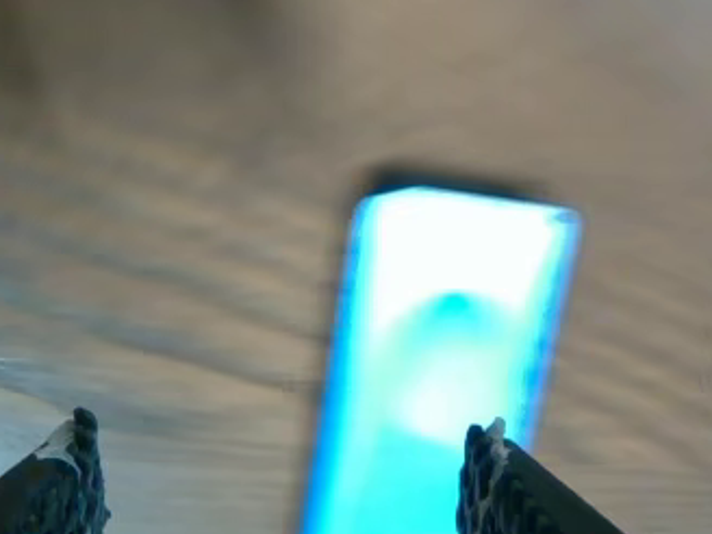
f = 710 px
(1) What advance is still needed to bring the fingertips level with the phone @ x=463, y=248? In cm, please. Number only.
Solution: 11
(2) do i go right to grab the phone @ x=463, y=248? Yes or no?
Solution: yes
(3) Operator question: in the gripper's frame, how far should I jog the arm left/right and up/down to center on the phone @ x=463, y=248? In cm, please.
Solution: right 5 / down 2
